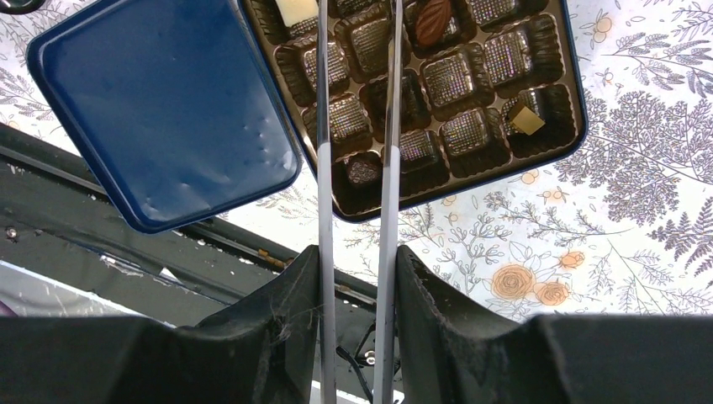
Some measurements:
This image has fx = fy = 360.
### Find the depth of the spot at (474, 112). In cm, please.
24.9

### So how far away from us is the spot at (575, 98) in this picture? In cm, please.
23.0

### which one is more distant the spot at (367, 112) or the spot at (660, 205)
spot at (660, 205)

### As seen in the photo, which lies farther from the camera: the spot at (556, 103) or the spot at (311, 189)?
spot at (311, 189)

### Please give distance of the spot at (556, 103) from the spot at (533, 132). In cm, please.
2.6

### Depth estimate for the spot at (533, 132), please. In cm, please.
26.5

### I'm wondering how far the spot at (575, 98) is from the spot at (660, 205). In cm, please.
15.4

